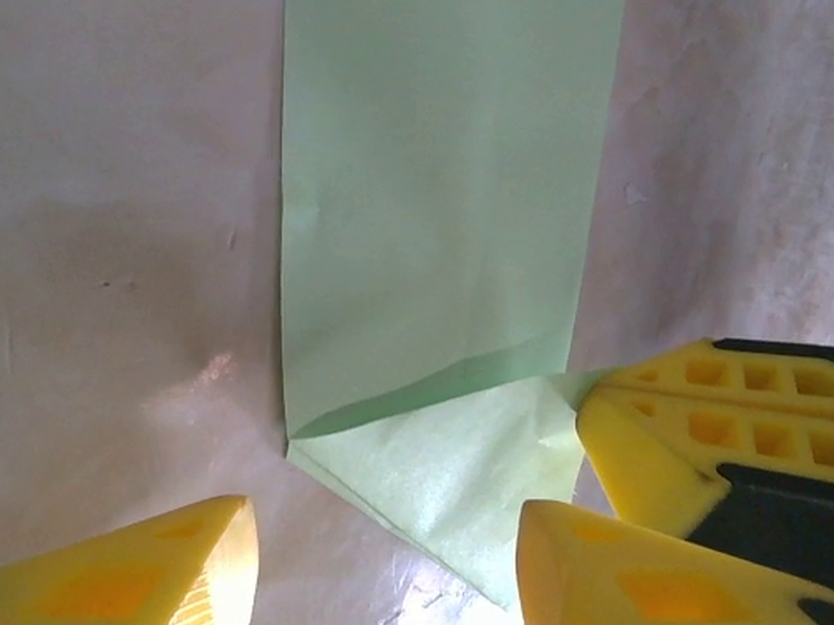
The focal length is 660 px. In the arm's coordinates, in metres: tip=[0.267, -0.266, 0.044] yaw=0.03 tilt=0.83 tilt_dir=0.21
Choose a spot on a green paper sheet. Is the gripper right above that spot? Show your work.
Green paper sheet: at (453, 20)
Where the gripper would land: (263, 452)
Gap right in the image: about 0.044 m
Gap up in the image: about 0.072 m
Image right, in the arm's axes = (cos(yaw), sin(yaw)) = (cos(0.03), sin(0.03)) = (1.000, 0.030)
Image up, in the arm's axes = (-sin(yaw), cos(yaw)) = (-0.030, 1.000)
Move = gap right * image right + gap up * image up = 0.044 * (1.000, 0.030) + 0.072 * (-0.030, 1.000) = (0.042, 0.073) m
Target = tip + move = (0.267, -0.266) + (0.042, 0.073) = (0.309, -0.193) m
Length of the move = sqrt(0.042^2 + 0.073^2) = 0.084 m
Lined up (within 0.02 m)? 0.084 >= 0.02, so no
